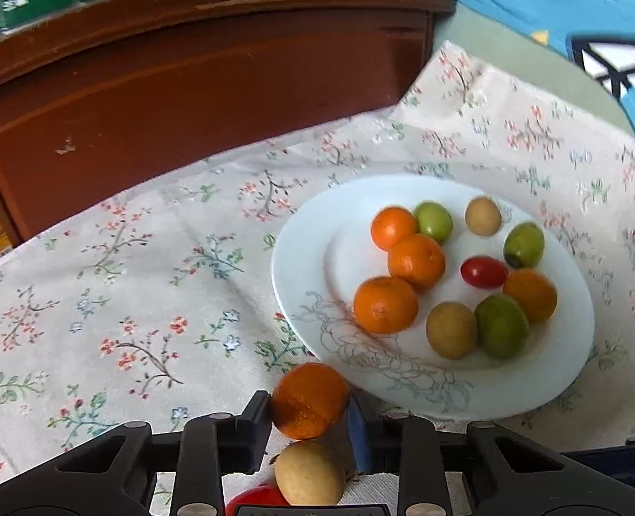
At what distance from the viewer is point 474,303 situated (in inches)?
8.62

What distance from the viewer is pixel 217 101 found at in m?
0.301

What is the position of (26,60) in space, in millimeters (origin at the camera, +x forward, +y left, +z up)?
(177, 185, 136)

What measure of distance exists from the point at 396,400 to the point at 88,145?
274mm

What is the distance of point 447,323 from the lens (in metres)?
0.181

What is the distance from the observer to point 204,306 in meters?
0.219

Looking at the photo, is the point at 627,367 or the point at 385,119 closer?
the point at 627,367

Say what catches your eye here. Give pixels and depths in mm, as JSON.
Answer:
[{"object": "dimpled orange", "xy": [310, 400], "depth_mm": 139}]

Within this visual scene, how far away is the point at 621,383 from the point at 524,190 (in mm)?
207

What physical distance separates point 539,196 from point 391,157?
0.483 feet

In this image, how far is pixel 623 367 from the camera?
0.607 ft

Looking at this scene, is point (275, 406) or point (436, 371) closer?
point (275, 406)

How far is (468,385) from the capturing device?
17.1 centimetres

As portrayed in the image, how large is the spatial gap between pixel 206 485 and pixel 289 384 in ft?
0.263

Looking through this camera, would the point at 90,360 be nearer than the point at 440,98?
Yes

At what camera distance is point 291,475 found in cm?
13.1

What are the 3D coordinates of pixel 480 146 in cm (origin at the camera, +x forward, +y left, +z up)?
(38.5, -17.4, 12.4)

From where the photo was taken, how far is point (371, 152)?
366mm
